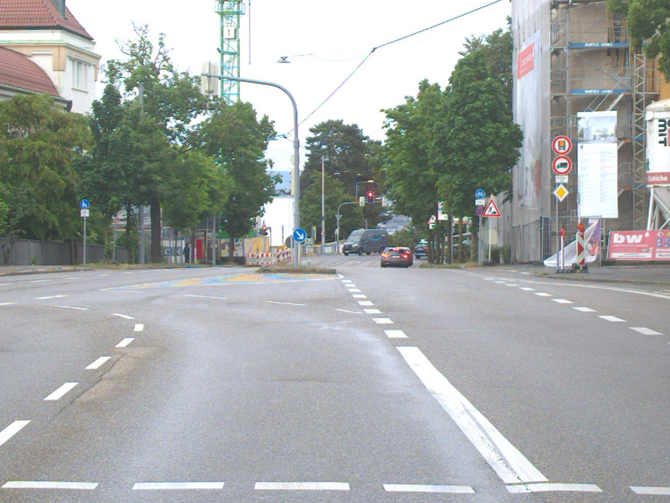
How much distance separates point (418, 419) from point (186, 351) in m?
6.77

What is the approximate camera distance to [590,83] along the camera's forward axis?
77.8 meters

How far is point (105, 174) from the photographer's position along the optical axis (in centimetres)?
7741

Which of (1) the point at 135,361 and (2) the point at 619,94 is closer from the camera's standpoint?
(1) the point at 135,361

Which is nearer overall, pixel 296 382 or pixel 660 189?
pixel 296 382

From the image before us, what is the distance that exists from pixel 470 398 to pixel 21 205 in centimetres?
5496

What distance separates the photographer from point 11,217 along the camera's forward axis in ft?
223

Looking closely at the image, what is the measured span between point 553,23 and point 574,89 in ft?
10.3

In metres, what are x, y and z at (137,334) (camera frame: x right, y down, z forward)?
(-2.52, 1.05, 22.50)

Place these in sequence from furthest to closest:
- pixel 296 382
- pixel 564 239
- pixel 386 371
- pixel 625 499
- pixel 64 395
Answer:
pixel 564 239 > pixel 386 371 > pixel 296 382 > pixel 64 395 > pixel 625 499

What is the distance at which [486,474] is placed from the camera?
414 inches

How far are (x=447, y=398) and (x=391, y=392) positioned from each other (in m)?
0.58

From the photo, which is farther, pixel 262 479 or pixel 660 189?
pixel 660 189

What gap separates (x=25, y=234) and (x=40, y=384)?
58331 mm

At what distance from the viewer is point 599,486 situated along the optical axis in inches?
396

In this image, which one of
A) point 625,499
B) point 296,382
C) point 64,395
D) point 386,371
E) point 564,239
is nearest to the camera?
point 625,499

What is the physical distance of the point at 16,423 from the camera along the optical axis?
12858 mm

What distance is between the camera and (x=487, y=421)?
13.2 metres

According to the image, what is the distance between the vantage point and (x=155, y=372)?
17073mm

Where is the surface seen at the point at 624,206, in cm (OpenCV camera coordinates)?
(1179, -183, 7180)

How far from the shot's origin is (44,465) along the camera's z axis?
10677mm

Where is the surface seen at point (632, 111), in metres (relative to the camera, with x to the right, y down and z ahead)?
(12.05, -5.64, 71.41)

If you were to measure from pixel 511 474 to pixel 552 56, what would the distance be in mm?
69403
